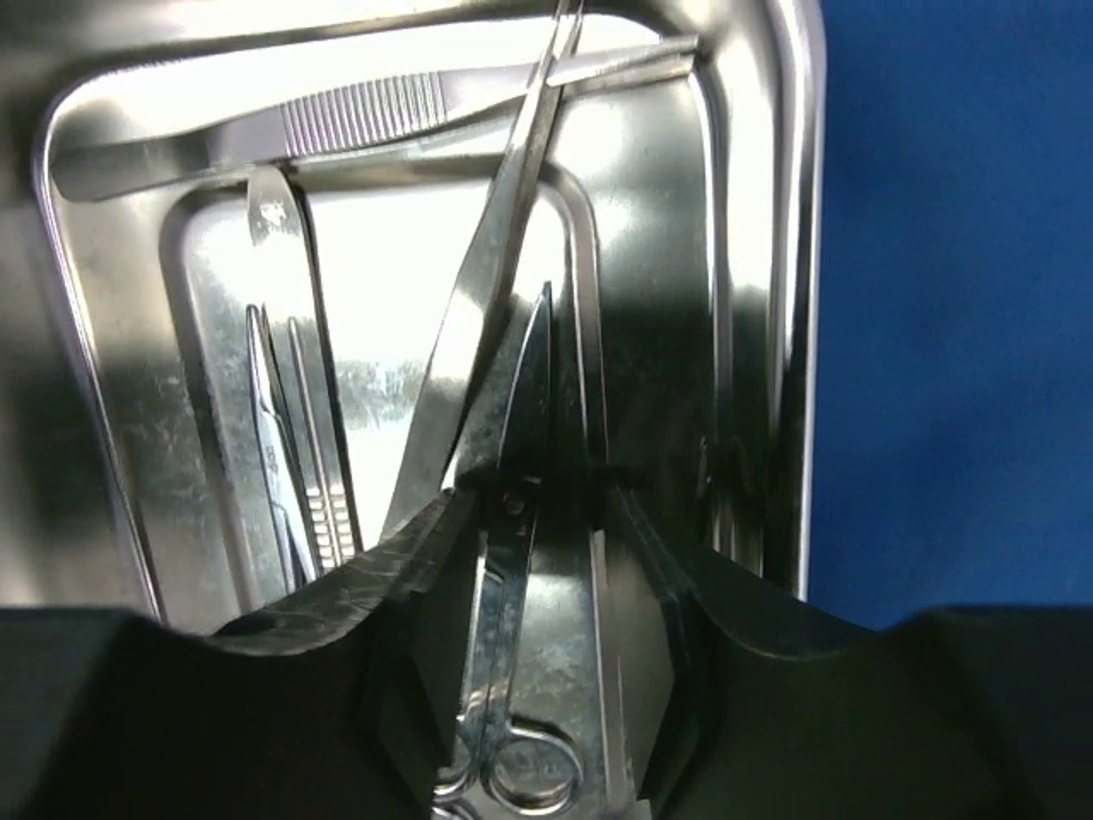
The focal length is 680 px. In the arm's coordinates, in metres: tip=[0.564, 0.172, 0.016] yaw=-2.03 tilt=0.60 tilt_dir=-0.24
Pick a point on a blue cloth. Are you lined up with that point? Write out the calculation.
Blue cloth: pixel (953, 397)
Where the gripper would land if lowered straight down: (529, 492)
Offset right in the image ≈ 0.084 m
Offset up in the image ≈ 0.026 m
Image right, in the arm's axes = (cos(yaw), sin(yaw)) = (cos(-2.03), sin(-2.03)) = (-0.443, -0.896)
Image up, in the arm's axes = (-sin(yaw), cos(yaw)) = (0.896, -0.443)
Move = offset right × image right + offset up × image up = 0.084 × (-0.443, -0.896) + 0.026 × (0.896, -0.443) = (-0.014, -0.087) m
Target = tip + move = (0.564, 0.172) + (-0.014, -0.087) = (0.550, 0.085) m
Distance to move = √((-0.014)² + (-0.087)²) = 0.088 m
Lined up (within 0.02 m)? 0.088 ≥ 0.02, so no
